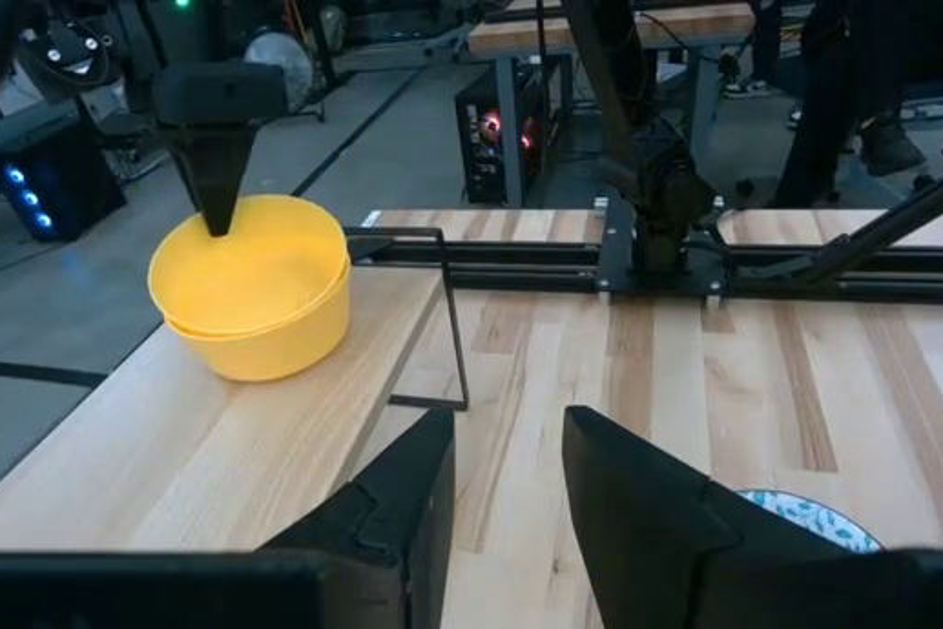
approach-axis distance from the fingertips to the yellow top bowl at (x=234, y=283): 27.4 centimeters
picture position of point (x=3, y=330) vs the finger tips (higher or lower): Higher
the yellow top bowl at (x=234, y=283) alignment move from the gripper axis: Left: 15.8 centimeters, then down: 4.5 centimeters
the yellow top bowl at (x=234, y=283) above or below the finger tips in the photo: Above
